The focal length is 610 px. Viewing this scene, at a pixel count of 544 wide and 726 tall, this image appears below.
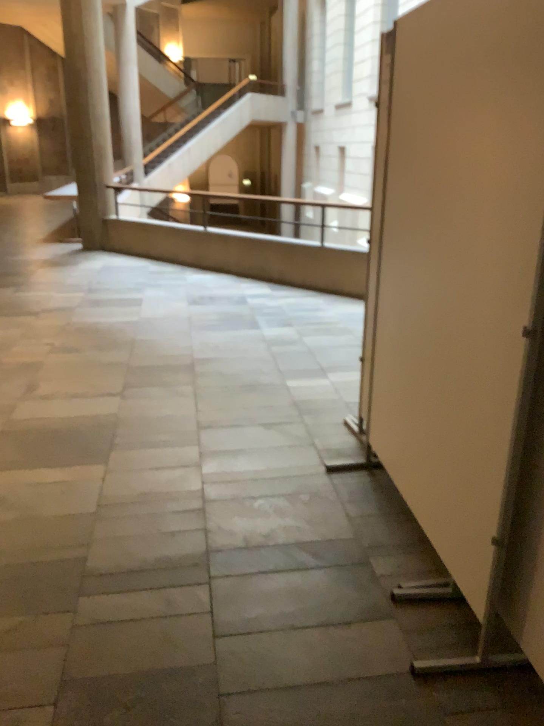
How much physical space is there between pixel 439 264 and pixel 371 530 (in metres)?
1.13

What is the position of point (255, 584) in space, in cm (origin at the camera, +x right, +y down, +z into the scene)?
(-6, 80, 218)

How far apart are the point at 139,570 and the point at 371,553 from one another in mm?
878

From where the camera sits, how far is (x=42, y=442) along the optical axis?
320cm

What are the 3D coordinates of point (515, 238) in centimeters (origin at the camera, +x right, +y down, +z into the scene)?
(60, -31, 152)

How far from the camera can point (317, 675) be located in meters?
1.79

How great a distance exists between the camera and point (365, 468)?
9.66ft

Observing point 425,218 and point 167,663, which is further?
point 425,218

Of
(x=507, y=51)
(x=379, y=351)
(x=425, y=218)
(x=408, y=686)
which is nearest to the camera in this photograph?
(x=507, y=51)

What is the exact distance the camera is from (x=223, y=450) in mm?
3119

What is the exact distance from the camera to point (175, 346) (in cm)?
469

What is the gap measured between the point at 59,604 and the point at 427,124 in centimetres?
204

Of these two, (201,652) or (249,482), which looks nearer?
(201,652)

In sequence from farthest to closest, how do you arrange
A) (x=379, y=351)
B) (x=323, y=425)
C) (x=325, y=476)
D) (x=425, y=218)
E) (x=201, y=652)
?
1. (x=323, y=425)
2. (x=325, y=476)
3. (x=379, y=351)
4. (x=425, y=218)
5. (x=201, y=652)

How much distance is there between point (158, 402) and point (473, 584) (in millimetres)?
2284

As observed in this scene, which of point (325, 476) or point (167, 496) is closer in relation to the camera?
point (167, 496)

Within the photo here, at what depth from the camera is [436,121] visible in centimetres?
197

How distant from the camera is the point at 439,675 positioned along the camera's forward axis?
1.81 m

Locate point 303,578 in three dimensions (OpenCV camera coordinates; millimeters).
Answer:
(109, 788, 2211)

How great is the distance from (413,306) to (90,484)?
1650mm

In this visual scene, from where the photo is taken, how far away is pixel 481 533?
1.77 meters

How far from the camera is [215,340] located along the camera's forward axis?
15.9 ft

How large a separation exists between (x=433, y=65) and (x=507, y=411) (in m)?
1.15
